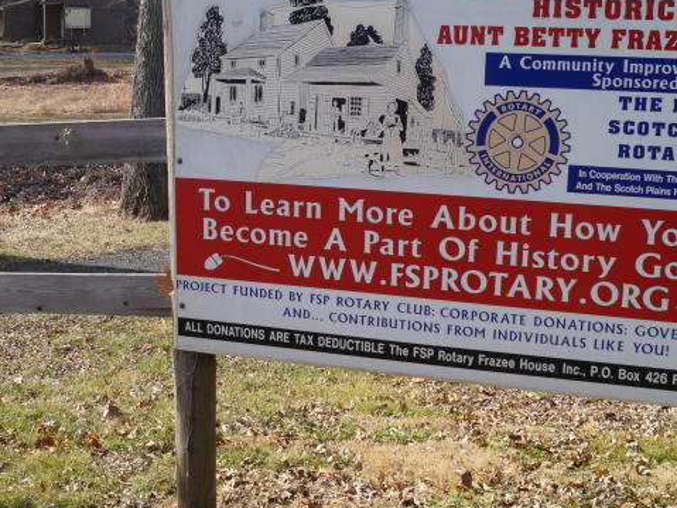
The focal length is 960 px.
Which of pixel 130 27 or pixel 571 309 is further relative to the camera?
pixel 130 27

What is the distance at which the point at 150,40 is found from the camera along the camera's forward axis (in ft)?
44.4

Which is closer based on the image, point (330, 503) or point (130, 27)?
point (330, 503)

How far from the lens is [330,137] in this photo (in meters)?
3.80

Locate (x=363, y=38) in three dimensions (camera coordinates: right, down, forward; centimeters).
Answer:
(10, -83, 369)

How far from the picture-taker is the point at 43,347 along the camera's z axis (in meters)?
7.69

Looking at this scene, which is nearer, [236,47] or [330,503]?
[236,47]

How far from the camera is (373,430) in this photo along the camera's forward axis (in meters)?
5.59

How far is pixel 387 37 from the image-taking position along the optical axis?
12.0 feet

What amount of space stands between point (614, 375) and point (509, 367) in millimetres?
381

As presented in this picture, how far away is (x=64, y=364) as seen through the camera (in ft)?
23.5

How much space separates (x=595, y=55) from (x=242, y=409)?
3371 millimetres

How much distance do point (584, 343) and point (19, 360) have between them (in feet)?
16.3

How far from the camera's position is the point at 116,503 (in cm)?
455

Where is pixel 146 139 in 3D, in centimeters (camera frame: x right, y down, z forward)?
(-86, -51, 423)

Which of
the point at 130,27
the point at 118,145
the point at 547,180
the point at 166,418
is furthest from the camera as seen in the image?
the point at 130,27

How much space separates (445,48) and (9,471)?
10.1ft

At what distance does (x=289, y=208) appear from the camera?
153 inches

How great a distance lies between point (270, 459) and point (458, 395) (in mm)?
1742

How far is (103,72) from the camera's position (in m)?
40.9

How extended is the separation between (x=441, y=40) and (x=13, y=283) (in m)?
2.33

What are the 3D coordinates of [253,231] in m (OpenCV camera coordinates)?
(-0.35, -0.09, 3.96)

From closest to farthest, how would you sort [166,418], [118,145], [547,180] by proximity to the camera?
[547,180] < [118,145] < [166,418]
